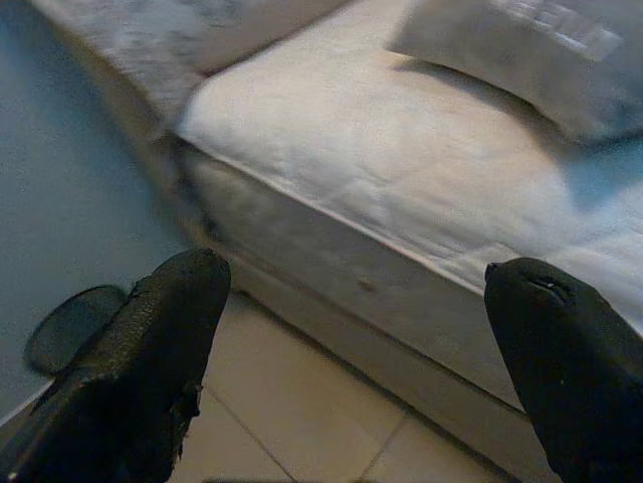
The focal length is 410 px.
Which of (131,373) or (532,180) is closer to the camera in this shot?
(131,373)

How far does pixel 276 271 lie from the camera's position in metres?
0.859

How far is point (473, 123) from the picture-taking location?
0.460 meters

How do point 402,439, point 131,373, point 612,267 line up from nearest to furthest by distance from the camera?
point 131,373, point 612,267, point 402,439

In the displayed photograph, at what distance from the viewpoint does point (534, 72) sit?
0.366 meters

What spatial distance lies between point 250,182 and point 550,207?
1.511 ft

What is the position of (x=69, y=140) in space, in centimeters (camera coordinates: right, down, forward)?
(-55.9, -22.4, 89.1)

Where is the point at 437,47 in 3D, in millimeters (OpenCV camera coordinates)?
(143, -249, 521)

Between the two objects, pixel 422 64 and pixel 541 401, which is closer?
pixel 541 401

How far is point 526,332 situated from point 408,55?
1.997ft

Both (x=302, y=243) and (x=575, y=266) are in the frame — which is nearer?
(x=575, y=266)

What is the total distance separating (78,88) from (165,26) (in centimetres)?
24.6

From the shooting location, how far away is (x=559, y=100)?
0.337 metres

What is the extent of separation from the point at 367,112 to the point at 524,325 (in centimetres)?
51.4

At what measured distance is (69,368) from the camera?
0.196 ft

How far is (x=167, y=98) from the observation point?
0.763m

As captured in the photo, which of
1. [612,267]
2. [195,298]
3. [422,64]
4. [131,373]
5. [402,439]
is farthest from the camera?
[402,439]

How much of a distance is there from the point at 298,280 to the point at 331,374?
0.932ft

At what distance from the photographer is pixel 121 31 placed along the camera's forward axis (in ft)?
2.429

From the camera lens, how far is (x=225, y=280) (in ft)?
0.324

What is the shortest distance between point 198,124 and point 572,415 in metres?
0.787

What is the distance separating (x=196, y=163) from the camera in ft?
2.672

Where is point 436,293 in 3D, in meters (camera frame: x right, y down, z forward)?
(0.134, 0.061, 0.496)
